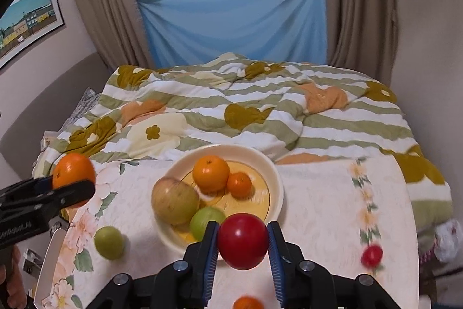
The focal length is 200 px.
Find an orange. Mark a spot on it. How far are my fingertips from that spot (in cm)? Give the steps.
Where the fingertips would meet: pixel (243, 232), depth ≈ 12.9 cm
Orange: pixel (211, 171), depth ≈ 29.3 cm
Ahead = object depth − fingertip depth = 29.3 − 12.9 = 16.4 cm
Right of the fingertips ≈ -4.6 cm
Down from the fingertips ≈ -4.5 cm
Distance = √(ahead² + right² + down²) = √(16.4² + (-4.6)² + (-4.5)²) = 17.6 cm
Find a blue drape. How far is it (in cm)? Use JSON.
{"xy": [271, 19], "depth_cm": 102.6}
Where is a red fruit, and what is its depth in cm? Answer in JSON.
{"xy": [242, 235], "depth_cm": 10.2}
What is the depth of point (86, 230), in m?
0.310
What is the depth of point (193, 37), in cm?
119.3
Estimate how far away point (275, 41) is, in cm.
115.5
